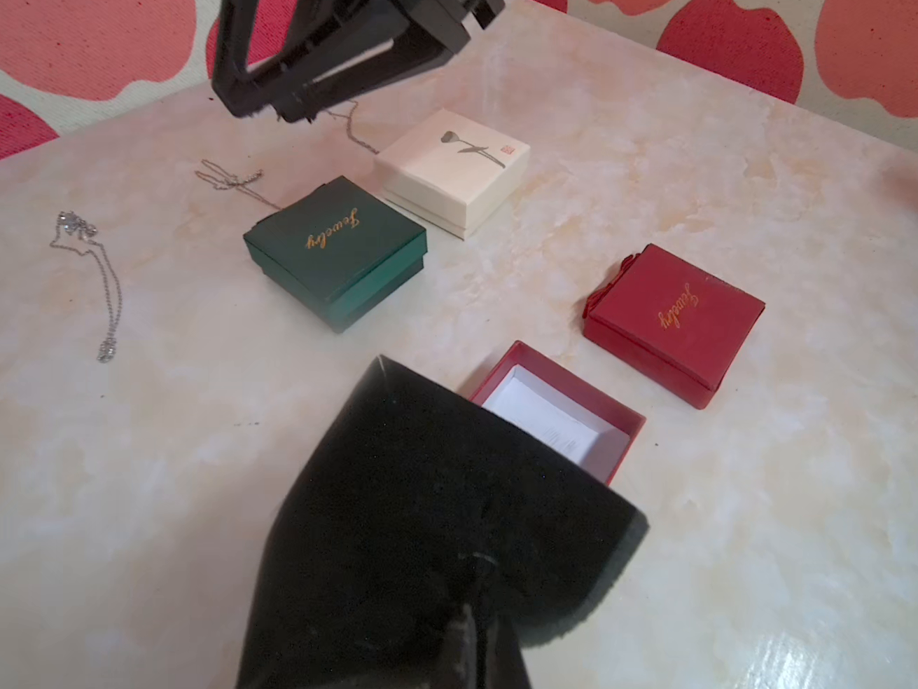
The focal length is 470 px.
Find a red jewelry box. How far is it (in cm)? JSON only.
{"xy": [664, 316], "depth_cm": 29.8}
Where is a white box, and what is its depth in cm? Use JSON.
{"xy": [454, 167], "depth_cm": 35.1}
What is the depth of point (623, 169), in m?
0.42
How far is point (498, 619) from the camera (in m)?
0.09
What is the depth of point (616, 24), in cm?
64.9
